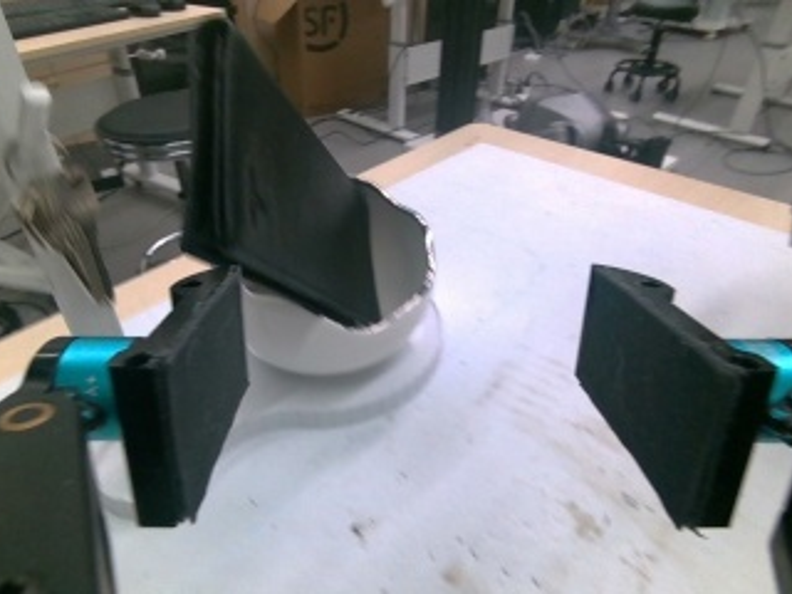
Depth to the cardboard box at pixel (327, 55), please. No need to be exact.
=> About 99in.
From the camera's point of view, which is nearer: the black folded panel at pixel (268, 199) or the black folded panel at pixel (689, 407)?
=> The black folded panel at pixel (689, 407) is closer.
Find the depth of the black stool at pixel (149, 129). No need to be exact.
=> About 41in from the camera.
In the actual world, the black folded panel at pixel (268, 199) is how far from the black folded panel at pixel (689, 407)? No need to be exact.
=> It comes to 7in.
